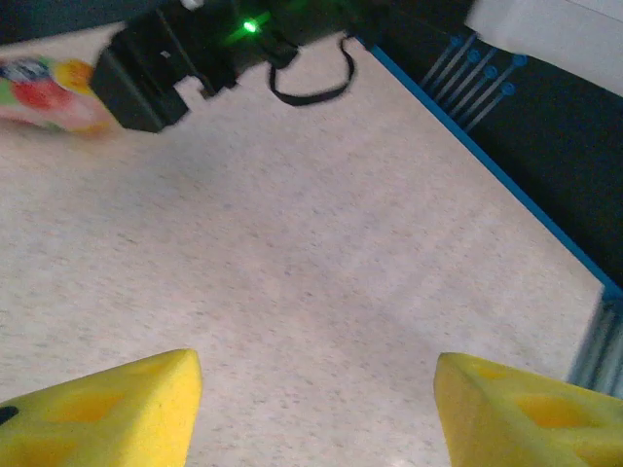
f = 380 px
depth to the bottle located at (x=43, y=92) ... 33.0cm
nearer the camera, the surface at (x=5, y=143) or the surface at (x=193, y=48) ... the surface at (x=193, y=48)
depth to the surface at (x=452, y=56) ... 60.0cm
viewer distance to the surface at (x=69, y=364) ... 29.6cm
foreground pick, the surface at (x=509, y=123) vs the surface at (x=2, y=205) ... the surface at (x=2, y=205)
the surface at (x=509, y=123) to the bottle located at (x=43, y=92) dist ... 61.1cm
